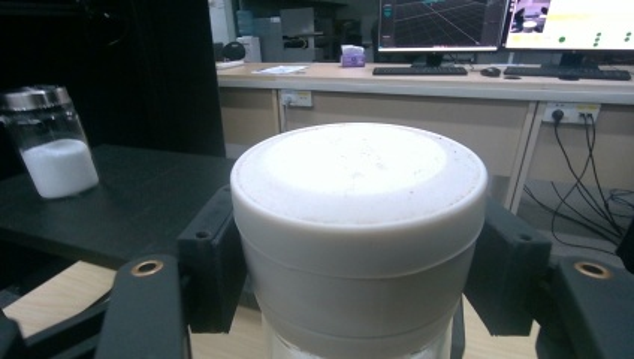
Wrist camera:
**Question:** Which is nearer to us in this shot, the desk @ (449,86) or the spot at (100,238)?
**Answer:** The spot at (100,238).

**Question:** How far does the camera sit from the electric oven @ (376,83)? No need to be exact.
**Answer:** I can't spot any electric oven.

